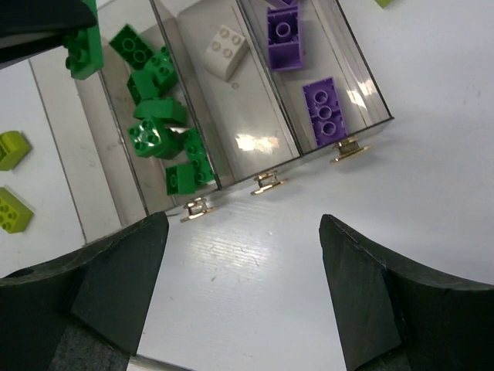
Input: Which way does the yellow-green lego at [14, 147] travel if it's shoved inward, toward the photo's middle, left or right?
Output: Right
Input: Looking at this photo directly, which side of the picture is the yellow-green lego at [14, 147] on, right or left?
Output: Left
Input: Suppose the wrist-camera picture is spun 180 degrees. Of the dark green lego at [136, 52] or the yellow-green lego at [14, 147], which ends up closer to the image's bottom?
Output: The dark green lego
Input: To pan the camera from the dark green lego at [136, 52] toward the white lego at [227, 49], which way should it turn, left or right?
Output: Right
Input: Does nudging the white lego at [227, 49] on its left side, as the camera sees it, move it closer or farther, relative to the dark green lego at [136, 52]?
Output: Farther
